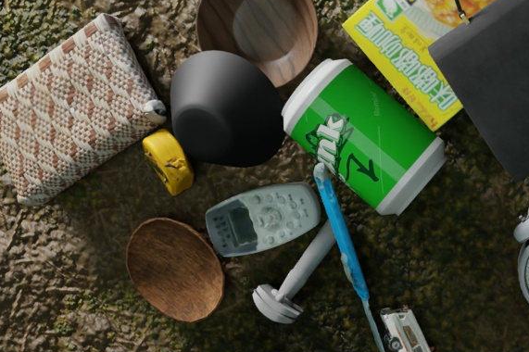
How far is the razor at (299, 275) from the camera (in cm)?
81.3
